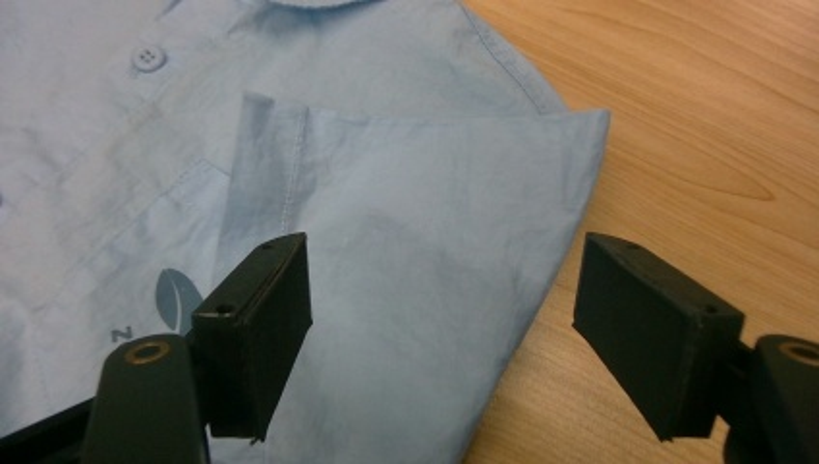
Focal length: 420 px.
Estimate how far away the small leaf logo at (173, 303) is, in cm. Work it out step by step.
True size ≈ 1.6 cm
Edge pixels: (166, 321), (185, 276)
Apparent size = √((185 − 166)² + (321 − 276)²) = 49 px
Distance from the camera = focal length × true size / apparent size = 420 × 1.6 / 49 = 13.7 cm
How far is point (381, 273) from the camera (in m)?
0.146
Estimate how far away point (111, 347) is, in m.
0.137
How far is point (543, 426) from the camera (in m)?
0.132
